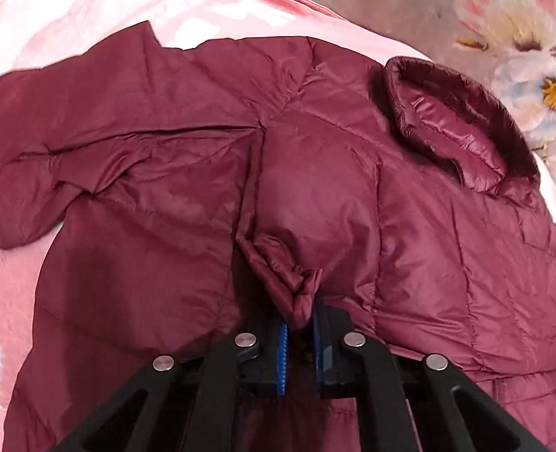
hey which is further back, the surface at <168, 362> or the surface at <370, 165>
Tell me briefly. The surface at <370, 165> is the farther one.
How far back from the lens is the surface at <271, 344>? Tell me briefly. 80 mm.
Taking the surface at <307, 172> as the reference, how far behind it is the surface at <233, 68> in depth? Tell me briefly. The gap is 32 mm.
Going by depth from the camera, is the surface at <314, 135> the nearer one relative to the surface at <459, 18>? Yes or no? yes
